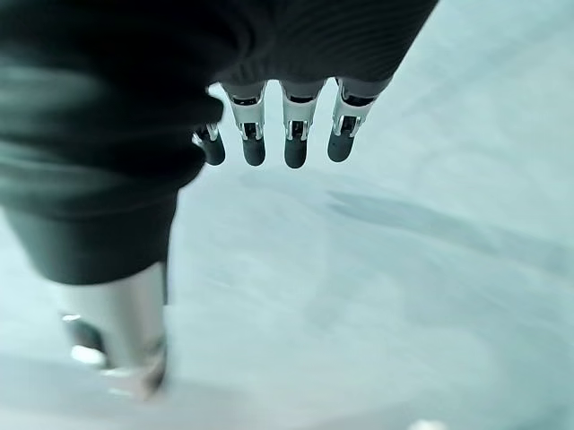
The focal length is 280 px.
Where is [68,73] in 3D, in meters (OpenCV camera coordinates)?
(-0.029, -0.022, 0.041)

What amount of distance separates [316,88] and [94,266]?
0.343 ft

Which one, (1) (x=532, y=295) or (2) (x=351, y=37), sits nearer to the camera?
(2) (x=351, y=37)

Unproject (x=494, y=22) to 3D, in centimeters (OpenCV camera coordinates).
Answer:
(24.1, -22.4, 30.3)

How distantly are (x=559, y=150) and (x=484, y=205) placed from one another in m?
0.140

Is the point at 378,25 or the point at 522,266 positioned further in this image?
the point at 522,266

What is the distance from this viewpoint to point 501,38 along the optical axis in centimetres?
30.6

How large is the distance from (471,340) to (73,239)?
0.345m

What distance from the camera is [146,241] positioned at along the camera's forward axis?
59 millimetres

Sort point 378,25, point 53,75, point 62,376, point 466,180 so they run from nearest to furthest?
point 53,75 < point 378,25 < point 62,376 < point 466,180

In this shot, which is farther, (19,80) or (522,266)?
(522,266)

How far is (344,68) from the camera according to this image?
83mm

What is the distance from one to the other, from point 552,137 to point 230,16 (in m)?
0.433

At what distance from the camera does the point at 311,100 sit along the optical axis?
5.56 inches

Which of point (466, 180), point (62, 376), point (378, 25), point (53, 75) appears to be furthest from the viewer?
point (466, 180)

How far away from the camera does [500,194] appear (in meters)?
0.298

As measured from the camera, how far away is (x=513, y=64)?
0.310 m

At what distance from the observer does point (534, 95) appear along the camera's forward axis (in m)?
0.317

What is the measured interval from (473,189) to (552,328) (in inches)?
7.55

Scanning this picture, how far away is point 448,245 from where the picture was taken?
27.7 cm

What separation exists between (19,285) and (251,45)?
212mm

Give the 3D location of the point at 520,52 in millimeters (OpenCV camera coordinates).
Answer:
(280, -199, 314)

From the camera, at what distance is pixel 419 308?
0.869ft
